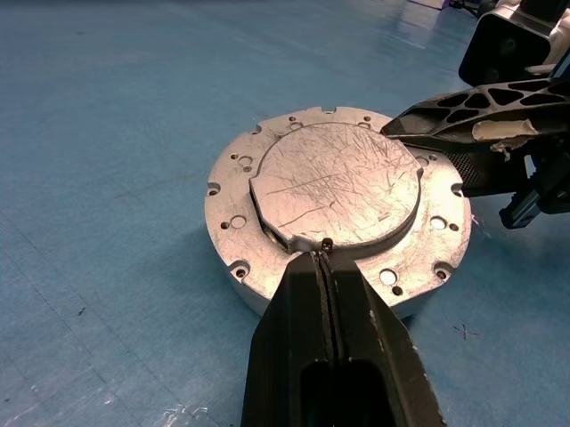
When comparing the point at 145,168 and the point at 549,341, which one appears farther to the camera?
the point at 145,168

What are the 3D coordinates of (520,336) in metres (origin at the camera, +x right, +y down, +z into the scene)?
(0.101, 0.049, 0.148)

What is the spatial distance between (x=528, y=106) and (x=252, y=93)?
0.205 m

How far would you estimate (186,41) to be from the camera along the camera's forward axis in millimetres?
347

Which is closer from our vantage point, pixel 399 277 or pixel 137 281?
pixel 399 277

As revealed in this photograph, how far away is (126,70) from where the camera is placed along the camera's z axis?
275 millimetres

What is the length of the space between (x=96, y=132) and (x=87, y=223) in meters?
0.079

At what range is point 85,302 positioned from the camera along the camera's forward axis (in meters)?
0.128

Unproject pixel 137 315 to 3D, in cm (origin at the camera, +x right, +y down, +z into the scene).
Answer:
(-5.3, 3.4, 12.8)

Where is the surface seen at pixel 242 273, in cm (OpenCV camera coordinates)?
(-1.3, 1.7, 11.0)

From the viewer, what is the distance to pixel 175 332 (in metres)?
0.125

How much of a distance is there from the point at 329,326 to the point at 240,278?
43 mm

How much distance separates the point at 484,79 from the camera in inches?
7.61

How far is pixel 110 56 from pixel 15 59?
0.217 feet

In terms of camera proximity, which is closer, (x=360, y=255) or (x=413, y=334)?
(x=360, y=255)

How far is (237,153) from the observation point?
0.446 feet

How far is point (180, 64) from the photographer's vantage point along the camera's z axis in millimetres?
302

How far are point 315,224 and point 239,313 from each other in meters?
0.051

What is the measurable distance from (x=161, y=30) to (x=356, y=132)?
0.318m

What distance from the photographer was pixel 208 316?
0.434 ft

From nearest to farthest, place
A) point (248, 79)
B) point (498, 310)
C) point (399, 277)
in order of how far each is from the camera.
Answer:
point (399, 277) → point (498, 310) → point (248, 79)

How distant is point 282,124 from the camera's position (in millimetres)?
144

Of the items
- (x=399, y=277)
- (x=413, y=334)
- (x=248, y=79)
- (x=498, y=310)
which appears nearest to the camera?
(x=399, y=277)
